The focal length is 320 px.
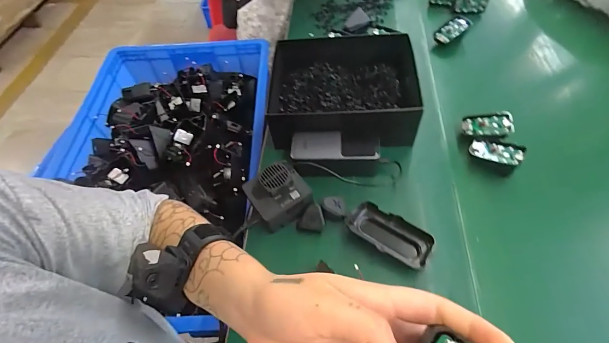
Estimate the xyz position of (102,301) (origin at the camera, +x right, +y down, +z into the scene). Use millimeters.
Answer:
(-157, 101, 249)

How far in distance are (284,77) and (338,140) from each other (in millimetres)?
197

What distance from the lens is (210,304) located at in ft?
0.857

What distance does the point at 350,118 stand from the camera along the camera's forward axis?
1.548ft

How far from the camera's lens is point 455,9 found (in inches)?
28.99

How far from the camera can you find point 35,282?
198 mm

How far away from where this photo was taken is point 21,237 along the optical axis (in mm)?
208

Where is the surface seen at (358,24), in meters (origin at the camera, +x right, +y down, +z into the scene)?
(0.114, -0.309, 0.674)

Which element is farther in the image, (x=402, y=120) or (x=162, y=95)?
(x=162, y=95)

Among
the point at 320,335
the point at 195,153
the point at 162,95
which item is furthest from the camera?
the point at 162,95

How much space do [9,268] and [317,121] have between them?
1.225 feet

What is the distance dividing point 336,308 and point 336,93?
0.454 metres

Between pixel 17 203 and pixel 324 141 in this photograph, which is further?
pixel 324 141

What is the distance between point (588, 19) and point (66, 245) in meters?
1.089

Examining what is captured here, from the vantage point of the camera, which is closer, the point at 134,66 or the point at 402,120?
the point at 402,120

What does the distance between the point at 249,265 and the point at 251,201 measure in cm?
20.4

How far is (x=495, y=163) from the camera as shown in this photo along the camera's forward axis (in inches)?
18.60

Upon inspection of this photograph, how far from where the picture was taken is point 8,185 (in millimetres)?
212

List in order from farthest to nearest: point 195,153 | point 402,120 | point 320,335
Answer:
point 195,153, point 402,120, point 320,335

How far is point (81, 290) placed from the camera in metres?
0.229

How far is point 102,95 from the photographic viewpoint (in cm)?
74.2

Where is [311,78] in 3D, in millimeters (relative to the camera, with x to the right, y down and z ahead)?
(13, -170, 587)

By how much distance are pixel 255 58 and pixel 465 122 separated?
0.527 meters
